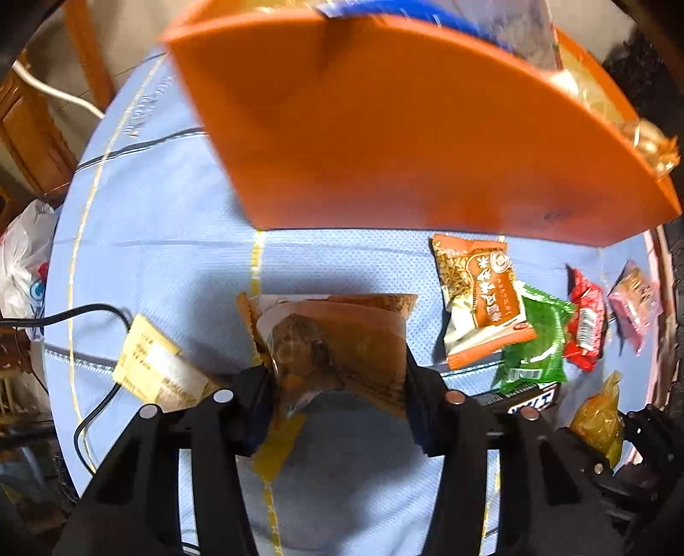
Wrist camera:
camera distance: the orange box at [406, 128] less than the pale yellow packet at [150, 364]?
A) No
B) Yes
B)
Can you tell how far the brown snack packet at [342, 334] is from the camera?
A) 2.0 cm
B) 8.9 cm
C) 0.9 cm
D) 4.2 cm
B)
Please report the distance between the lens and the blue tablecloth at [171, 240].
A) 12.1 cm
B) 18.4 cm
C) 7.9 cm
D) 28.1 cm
A)
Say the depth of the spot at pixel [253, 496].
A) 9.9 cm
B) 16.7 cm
A)
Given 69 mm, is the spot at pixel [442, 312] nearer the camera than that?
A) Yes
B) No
B)
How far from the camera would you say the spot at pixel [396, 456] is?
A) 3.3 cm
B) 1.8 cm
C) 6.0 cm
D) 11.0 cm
D)
